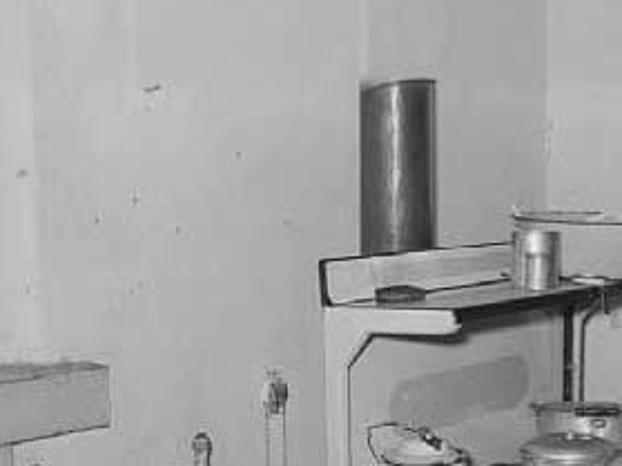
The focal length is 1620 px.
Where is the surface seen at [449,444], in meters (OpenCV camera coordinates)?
(0.32, 0.48, 3.65)

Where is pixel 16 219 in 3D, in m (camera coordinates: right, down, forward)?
(-0.53, -0.02, 3.02)

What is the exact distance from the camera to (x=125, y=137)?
3.13 metres

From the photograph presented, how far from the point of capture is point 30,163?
301 cm

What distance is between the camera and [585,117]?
4453 mm

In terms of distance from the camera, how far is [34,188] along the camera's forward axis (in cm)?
300

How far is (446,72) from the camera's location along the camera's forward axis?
160 inches

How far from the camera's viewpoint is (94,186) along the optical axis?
3.09 metres

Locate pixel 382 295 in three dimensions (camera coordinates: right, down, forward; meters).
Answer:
(0.16, 0.14, 3.58)

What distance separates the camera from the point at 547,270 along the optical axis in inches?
154

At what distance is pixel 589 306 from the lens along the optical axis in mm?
4340

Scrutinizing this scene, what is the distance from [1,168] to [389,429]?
3.69 ft

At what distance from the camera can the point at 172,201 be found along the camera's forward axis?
127 inches
